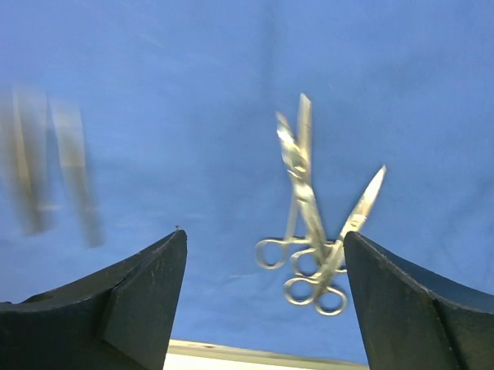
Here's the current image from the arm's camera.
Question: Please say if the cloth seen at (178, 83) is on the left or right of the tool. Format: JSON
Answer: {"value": "left"}

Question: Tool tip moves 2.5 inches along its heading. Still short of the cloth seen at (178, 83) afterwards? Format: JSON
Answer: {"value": true}

